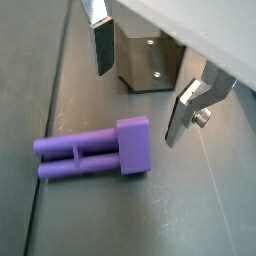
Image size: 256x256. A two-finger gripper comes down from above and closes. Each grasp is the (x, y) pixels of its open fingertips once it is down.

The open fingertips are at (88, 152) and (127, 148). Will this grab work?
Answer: No

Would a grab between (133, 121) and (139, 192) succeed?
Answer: No

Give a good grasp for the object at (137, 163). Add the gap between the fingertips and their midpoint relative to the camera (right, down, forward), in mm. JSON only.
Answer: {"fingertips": [[107, 175], [108, 128]], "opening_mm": 54, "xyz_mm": [-23, 22, 216]}

